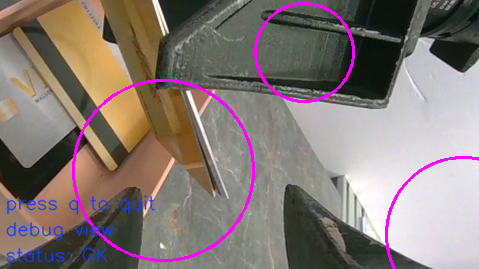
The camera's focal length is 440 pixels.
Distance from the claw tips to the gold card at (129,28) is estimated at 61 millimetres.
